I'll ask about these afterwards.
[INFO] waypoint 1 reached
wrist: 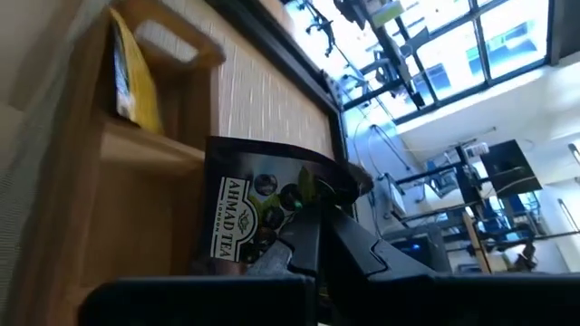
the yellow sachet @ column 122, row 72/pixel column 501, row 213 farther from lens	pixel column 501, row 213
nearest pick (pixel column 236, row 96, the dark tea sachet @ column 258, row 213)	the dark tea sachet @ column 258, row 213
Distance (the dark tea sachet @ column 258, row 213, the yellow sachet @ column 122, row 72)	10.8 cm
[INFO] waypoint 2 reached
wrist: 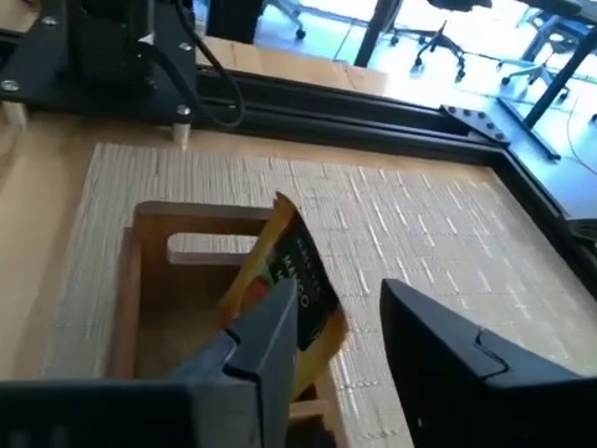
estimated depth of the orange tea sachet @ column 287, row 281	10.3 cm
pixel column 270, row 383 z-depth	6.7 cm
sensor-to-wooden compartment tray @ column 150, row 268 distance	18.6 cm
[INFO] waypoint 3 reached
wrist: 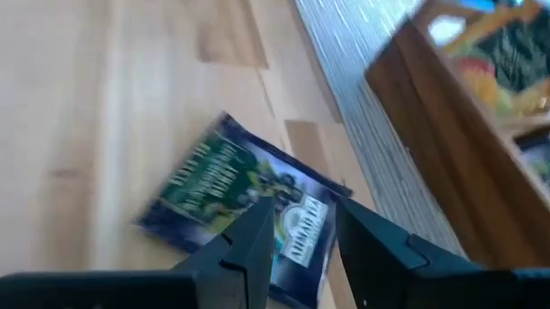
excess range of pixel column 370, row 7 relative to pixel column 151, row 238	17.5 cm
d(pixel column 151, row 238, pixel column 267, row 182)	5.5 cm
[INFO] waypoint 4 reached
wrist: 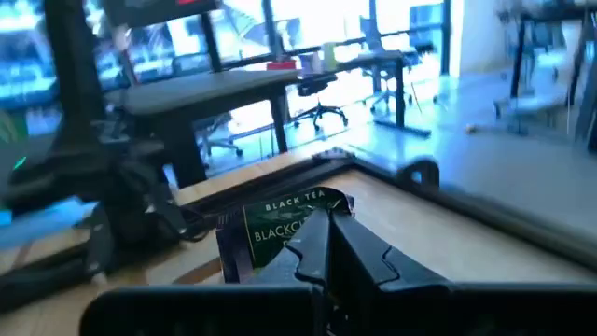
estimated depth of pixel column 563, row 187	190.8 cm
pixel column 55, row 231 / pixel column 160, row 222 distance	23.9 cm
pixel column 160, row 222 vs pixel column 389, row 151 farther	pixel column 389, row 151
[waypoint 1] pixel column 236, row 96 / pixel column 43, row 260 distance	23.6 cm
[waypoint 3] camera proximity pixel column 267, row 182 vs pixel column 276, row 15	pixel column 267, row 182
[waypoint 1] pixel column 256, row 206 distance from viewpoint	11.7 cm
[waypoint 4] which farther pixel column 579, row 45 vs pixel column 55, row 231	pixel column 579, row 45
